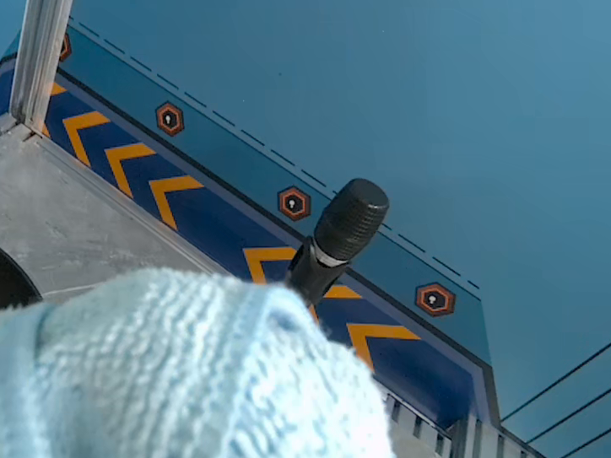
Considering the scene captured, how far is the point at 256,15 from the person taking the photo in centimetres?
65.5

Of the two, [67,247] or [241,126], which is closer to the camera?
[67,247]

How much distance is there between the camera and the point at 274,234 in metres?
0.79

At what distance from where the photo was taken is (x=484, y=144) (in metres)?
0.66

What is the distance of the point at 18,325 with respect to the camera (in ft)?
0.23

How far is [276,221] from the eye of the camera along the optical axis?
30.63 inches

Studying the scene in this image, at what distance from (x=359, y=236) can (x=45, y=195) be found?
42.2 centimetres

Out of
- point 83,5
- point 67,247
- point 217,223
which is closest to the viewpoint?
point 67,247

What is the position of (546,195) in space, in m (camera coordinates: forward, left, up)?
(0.664, -0.226, 0.034)

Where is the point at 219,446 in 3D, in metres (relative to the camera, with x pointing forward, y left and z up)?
(0.064, 0.010, -0.023)

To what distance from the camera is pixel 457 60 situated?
2.047ft

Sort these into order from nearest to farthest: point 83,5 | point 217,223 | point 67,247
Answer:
1. point 67,247
2. point 83,5
3. point 217,223

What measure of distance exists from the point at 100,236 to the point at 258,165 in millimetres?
224

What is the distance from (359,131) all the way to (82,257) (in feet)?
1.17

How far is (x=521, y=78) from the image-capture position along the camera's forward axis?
2.022ft

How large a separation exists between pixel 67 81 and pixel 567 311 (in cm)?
67.7

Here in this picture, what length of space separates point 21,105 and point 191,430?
2.781 ft

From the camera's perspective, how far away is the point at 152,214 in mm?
838

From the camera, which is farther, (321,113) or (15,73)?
(15,73)

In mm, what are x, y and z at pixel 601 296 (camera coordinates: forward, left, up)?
(701, -286, -63)

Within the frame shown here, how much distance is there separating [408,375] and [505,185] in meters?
0.28

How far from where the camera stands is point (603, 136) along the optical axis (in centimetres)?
62.2
